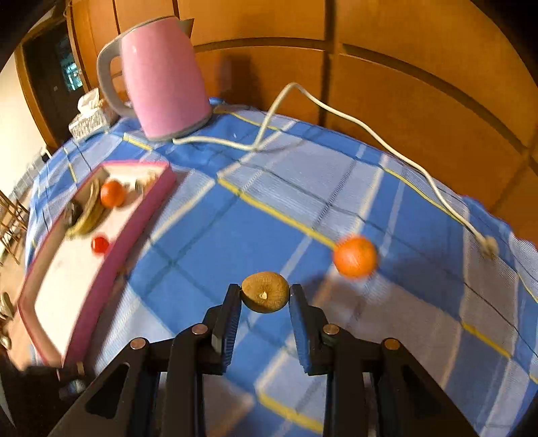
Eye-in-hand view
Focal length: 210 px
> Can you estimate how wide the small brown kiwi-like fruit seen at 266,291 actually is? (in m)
0.03 metres
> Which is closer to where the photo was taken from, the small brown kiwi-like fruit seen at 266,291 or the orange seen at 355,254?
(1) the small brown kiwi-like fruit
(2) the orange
1
